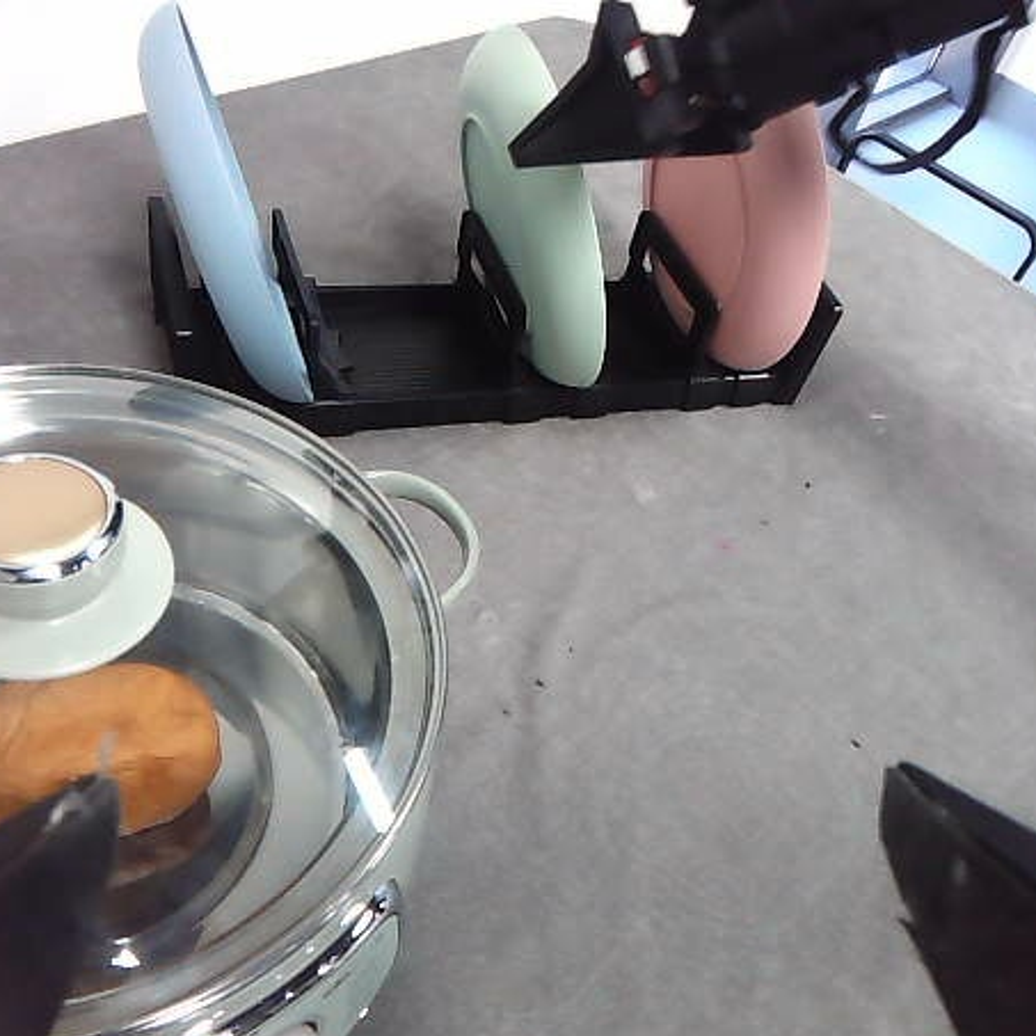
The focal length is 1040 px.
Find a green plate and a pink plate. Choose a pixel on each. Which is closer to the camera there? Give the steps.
Green plate: at (531, 193), depth ≈ 51.0 cm
Pink plate: at (737, 229), depth ≈ 58.9 cm
Depths: 51.0 < 58.9
Closer: green plate
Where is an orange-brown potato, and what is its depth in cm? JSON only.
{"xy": [76, 751], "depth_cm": 33.8}
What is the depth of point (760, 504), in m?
0.64
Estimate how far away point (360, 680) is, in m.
0.39
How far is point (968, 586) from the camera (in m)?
0.63
